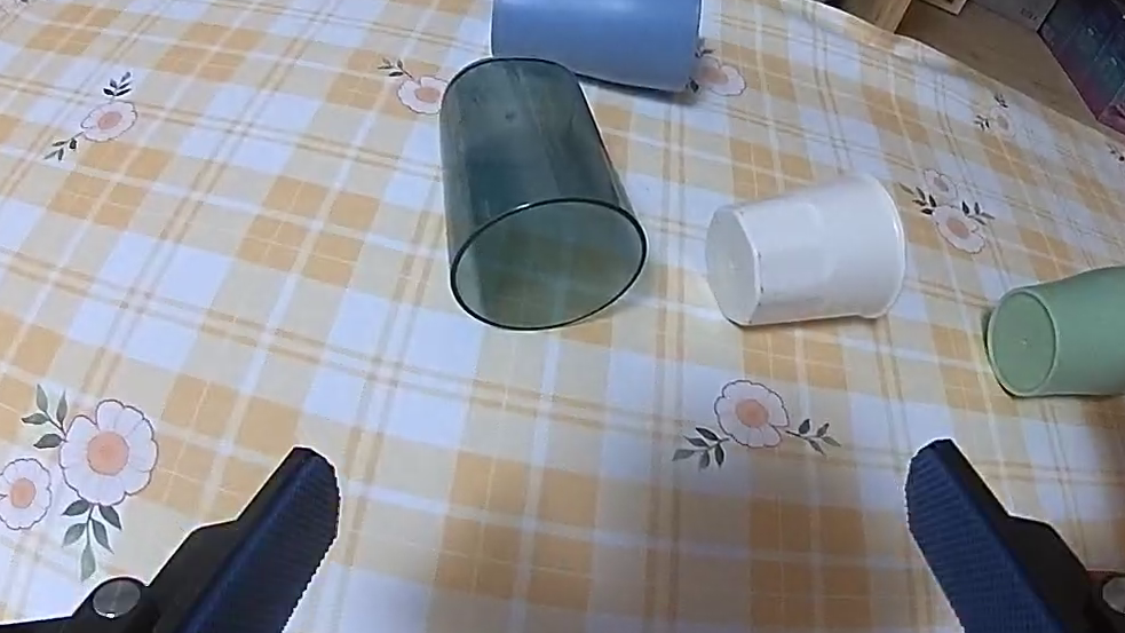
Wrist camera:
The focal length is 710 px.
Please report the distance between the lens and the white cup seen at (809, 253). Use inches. 10.6 inches
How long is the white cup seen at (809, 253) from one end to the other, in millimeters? 85 millimeters
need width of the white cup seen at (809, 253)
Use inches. 2.1 inches
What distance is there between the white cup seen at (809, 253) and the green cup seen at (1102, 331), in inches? 6.6 inches
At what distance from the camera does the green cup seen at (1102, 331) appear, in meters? 0.286 meters
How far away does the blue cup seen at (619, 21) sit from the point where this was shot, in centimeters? 34.7 centimeters
